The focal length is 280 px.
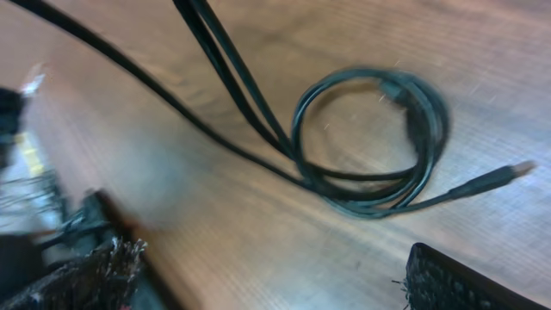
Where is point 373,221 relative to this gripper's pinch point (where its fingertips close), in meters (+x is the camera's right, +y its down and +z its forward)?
(0.077, 0.018, 0.119)

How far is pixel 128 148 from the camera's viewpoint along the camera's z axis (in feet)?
1.310

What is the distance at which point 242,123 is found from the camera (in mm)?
298

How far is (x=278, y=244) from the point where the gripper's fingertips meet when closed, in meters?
0.164

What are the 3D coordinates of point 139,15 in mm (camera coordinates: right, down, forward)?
(-217, -224, 452)

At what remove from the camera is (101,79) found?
0.480 m

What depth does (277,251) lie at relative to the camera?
251 mm

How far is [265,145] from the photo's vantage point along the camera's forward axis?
0.913 ft

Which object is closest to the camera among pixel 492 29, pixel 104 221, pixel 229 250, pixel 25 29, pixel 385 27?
pixel 492 29

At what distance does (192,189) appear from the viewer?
1.046 feet

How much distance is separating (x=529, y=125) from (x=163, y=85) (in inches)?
15.14

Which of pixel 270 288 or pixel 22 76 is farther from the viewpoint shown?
pixel 22 76

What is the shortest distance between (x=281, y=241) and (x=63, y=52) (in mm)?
638

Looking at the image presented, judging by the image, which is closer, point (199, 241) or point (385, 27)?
point (385, 27)

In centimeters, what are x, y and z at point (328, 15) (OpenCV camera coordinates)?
(5.3, -13.3, 26.8)

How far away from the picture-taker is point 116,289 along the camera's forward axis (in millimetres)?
86

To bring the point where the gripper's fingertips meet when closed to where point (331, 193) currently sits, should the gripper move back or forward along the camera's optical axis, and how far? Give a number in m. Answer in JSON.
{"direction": "forward", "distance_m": 0.140}

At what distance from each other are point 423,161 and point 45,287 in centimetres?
21.6

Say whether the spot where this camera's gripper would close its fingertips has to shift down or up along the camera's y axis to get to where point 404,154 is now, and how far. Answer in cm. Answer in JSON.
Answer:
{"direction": "up", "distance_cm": 3.4}

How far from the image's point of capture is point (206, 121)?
327 mm

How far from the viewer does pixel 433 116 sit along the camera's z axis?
0.206 m

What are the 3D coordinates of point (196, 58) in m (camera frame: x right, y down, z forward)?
(-0.098, -0.122, 0.357)

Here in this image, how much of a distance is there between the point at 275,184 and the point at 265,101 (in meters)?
0.087

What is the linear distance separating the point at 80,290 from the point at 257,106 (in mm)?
240

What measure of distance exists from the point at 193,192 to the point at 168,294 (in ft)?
0.379

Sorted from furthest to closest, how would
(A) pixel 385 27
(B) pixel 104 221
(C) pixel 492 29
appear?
1. (B) pixel 104 221
2. (A) pixel 385 27
3. (C) pixel 492 29

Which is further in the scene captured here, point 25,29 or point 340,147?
point 25,29
